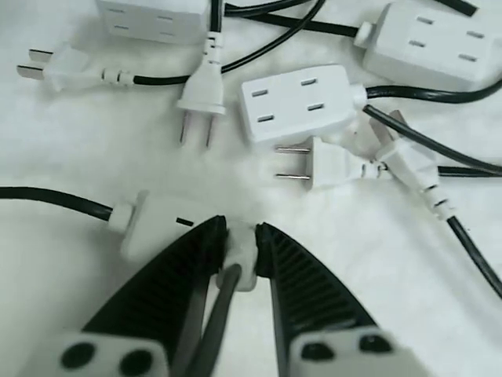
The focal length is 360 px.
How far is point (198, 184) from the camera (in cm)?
14.6
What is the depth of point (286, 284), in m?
0.101
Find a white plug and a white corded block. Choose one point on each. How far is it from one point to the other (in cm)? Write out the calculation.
White plug: at (65, 68), depth: about 15.1 cm
White corded block: at (288, 107), depth: about 13.5 cm
Offset across the image: about 9.5 cm
Depth offset = 15.1 - 13.5 = 1.6 cm
Total distance = sqrt(offset across the image^2 + depth offset^2) = sqrt(9.5^2 + 1.6^2) = 9.6 cm
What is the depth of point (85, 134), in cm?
15.0
